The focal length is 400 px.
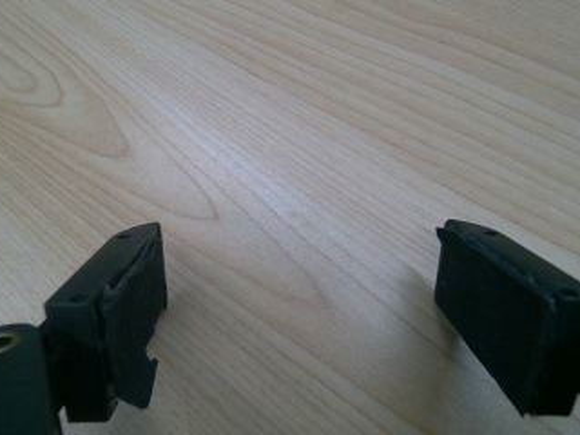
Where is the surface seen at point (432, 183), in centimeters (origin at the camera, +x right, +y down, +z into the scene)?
(4.6, -1.1, 13.0)

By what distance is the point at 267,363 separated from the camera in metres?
0.10

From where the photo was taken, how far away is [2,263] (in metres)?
0.11

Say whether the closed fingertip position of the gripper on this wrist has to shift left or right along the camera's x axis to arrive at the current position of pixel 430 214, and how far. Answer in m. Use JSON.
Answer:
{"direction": "right", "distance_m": 0.040}

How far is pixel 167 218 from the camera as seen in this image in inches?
4.70

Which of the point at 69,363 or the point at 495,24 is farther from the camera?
the point at 495,24

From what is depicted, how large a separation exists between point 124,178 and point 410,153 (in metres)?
0.10

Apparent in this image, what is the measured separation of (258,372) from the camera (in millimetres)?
101

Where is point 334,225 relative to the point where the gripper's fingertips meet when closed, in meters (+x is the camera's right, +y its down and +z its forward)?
(0.010, -0.004, 0.007)

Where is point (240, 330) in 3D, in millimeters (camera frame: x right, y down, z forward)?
(-13, 30, 105)

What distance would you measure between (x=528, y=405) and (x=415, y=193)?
0.237 feet

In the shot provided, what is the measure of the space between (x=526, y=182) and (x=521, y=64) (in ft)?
0.18

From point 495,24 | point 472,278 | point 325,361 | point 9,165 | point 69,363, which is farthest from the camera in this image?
point 495,24

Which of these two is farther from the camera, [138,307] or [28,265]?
[28,265]

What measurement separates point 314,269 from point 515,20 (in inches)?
5.72

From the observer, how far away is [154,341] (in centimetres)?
10.3

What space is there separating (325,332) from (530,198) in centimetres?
8.1

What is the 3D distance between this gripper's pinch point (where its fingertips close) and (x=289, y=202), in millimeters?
16

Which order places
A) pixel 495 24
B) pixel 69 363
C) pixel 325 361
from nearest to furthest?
pixel 69 363 → pixel 325 361 → pixel 495 24

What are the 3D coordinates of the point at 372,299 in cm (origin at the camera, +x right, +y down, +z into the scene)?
(2.3, 2.3, 11.1)

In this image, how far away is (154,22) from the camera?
0.16 metres

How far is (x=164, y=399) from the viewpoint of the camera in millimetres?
97

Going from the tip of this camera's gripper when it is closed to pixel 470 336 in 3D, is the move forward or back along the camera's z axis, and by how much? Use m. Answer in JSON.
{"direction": "back", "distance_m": 0.030}

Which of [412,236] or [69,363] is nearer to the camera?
[69,363]

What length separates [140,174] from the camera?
125 mm

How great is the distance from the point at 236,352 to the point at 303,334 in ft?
0.06

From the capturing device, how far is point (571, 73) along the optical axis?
0.517 ft
